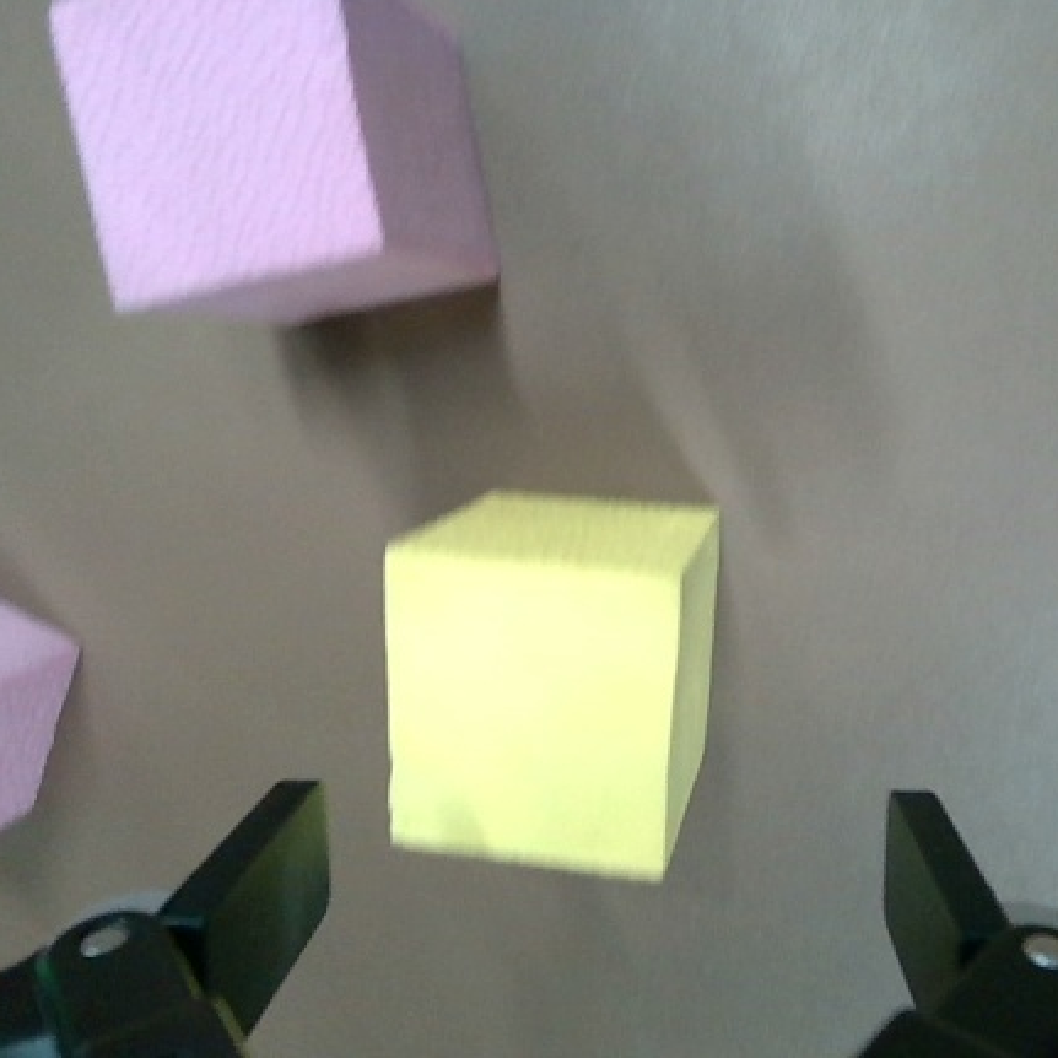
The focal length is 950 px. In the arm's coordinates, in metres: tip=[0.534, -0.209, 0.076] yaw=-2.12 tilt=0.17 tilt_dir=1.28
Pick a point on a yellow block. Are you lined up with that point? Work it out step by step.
Yellow block: pixel (548, 617)
Going straight down, the gripper lands at: (636, 778)
Gap right in the image ≈ -0.015 m
Gap up in the image ≈ 0.033 m
Image right, in the arm's axes = (cos(yaw), sin(yaw)) = (cos(-2.12), sin(-2.12)) = (-0.522, -0.853)
Image up, in the arm's axes = (-sin(yaw), cos(yaw)) = (0.853, -0.522)
Move = gap right × image right + gap up × image up = -0.015 × (-0.522, -0.853) + 0.033 × (0.853, -0.522) = (0.036, -0.004) m
New position = tip + move = (0.534, -0.209) + (0.036, -0.004) = (0.570, -0.213) m
Length of the move = √(0.036² + (-0.004)²) = 0.036 m
Lined up (within 0.02 m)? 0.036 ≥ 0.02, so no
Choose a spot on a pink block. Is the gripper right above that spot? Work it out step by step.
Pink block: pixel (271, 106)
Going straight down, the gripper lands at: (636, 778)
Gap right in the image ≈ -0.063 m
Gap up in the image ≈ 0.130 m
Image right, in the arm's axes = (cos(yaw), sin(yaw)) = (cos(-2.12), sin(-2.12)) = (-0.522, -0.853)
Image up, in the arm's axes = (-sin(yaw), cos(yaw)) = (0.853, -0.522)
Move = gap right × image right + gap up × image up = -0.063 × (-0.522, -0.853) + 0.130 × (0.853, -0.522) = (0.144, -0.014) m
New position = tip + move = (0.534, -0.209) + (0.144, -0.014) = (0.678, -0.223) m
Length of the move = √(0.144² + (-0.014)²) = 0.145 m
Lined up (within 0.02 m)? 0.145 ≥ 0.02, so no
